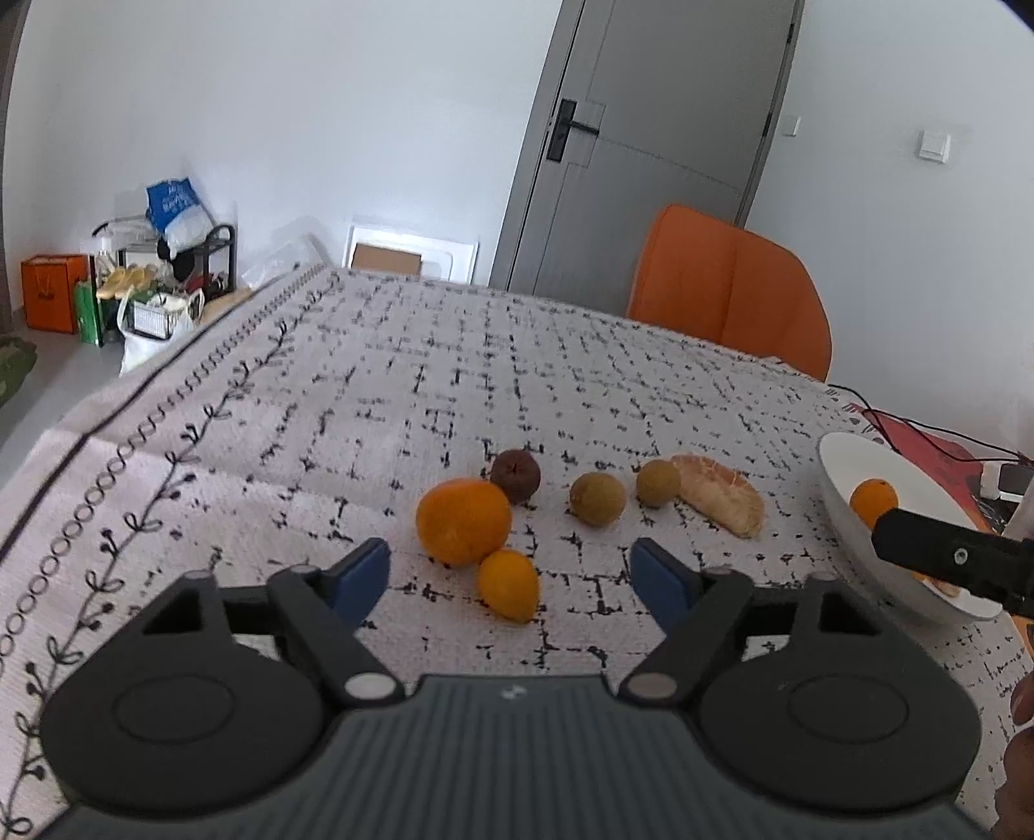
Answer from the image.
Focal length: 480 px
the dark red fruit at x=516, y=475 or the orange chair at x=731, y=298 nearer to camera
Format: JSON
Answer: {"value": "dark red fruit"}
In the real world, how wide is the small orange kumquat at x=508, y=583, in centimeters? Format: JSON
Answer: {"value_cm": 2.5}
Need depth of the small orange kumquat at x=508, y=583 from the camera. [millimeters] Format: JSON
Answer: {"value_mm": 172}
